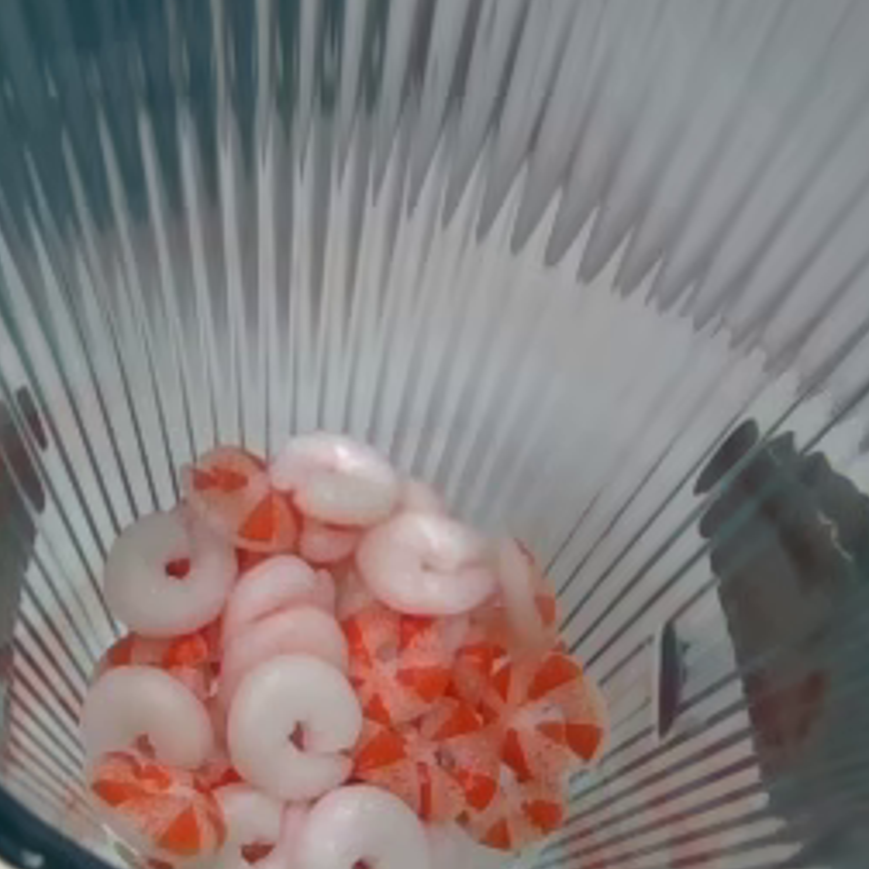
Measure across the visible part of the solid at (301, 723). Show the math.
Physical span ~ 1.5 cm
Edges: (233, 758), (354, 697)
Span in the image = sqrt((354 - 233)**2 + (758 - 697)**2) = 136 px
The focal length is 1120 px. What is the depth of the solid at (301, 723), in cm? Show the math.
Distance = focal length * physical span / span in the image = 1120 * 1.5 / 136 = 12.4 cm
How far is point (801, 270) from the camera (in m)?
0.12
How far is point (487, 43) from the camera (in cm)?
12.4
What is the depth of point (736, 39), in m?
0.11
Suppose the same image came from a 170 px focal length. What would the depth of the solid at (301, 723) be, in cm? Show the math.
Distance = focal length * physical span / span in the image = 170 * 1.5 / 136 = 1.9 cm
